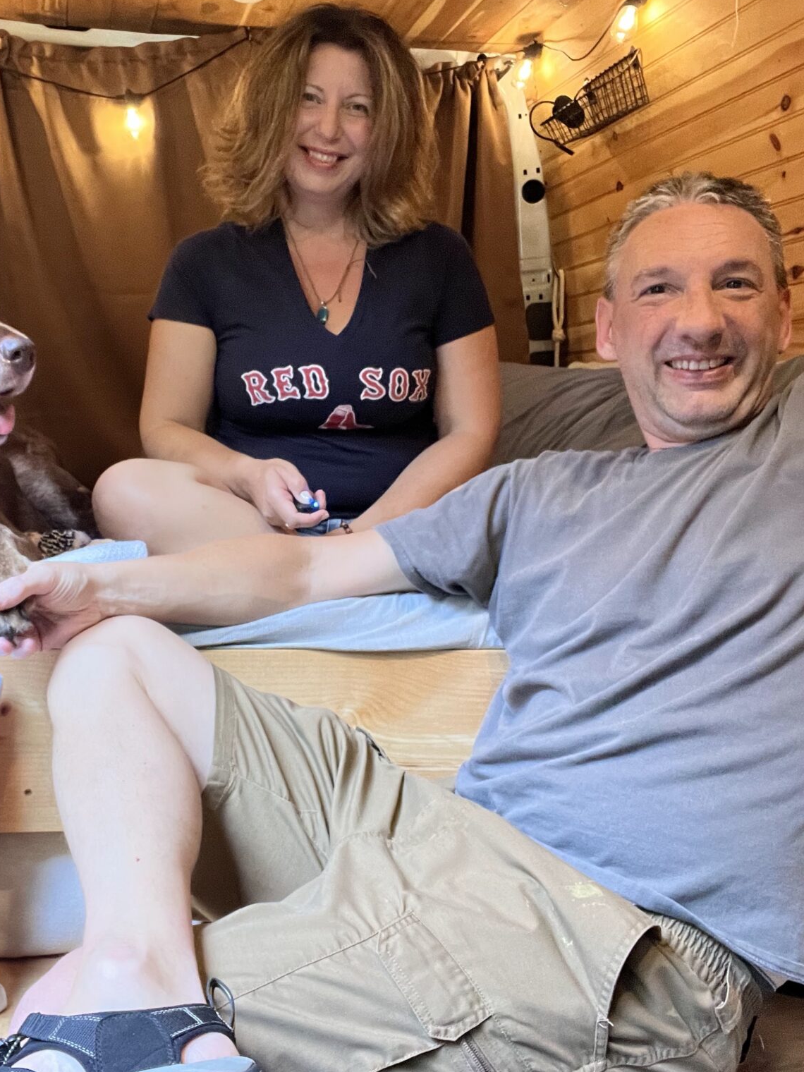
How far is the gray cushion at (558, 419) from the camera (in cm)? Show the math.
Edges: (490, 458), (643, 440)
Physical span ≈ 34.0 cm
Span in the image = √((643 - 490)² + (458 - 440)²) = 154 px
Focal length ≈ 1070 px
Depth = focal length · physical span / span in the image = 1070 · 34.0 / 154 = 236.2 cm
